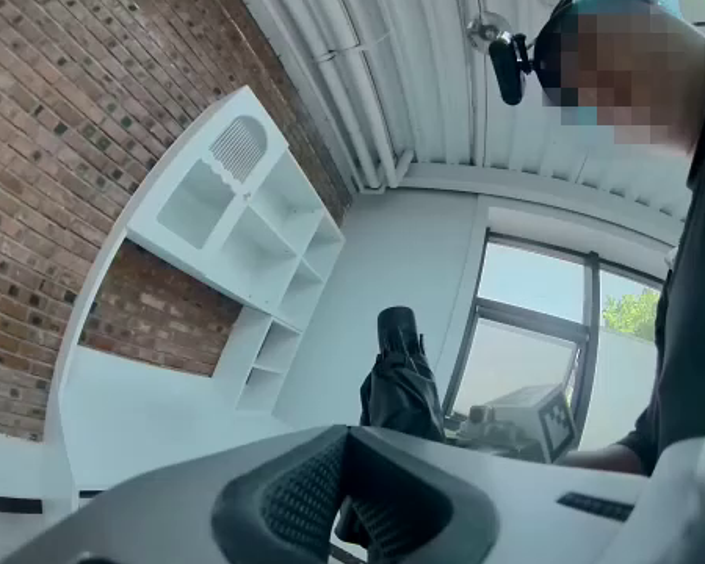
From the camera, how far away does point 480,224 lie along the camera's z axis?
1.65m

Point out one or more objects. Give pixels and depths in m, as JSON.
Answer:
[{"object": "umbrella", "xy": [398, 381], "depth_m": 0.165}]

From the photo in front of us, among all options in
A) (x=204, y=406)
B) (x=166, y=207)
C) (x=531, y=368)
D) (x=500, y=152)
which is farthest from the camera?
(x=500, y=152)

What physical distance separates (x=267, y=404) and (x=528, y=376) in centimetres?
175.1

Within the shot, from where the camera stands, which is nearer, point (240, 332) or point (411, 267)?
point (240, 332)

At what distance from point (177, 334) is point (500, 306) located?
201.6cm

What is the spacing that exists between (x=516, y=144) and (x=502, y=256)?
880 millimetres

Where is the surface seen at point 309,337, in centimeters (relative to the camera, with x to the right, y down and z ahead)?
(-29.6, 37.8, 156.3)

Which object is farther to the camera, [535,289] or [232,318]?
[535,289]

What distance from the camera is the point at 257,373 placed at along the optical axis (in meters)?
1.24

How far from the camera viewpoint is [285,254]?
3.950 feet

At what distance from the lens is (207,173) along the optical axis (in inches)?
27.38

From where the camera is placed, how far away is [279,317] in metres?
1.14

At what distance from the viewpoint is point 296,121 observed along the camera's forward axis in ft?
4.60

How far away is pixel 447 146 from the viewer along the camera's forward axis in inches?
68.43

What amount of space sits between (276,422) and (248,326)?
0.55 m

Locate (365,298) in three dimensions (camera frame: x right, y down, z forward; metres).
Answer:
(0.091, 0.110, 1.601)

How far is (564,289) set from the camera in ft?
5.05
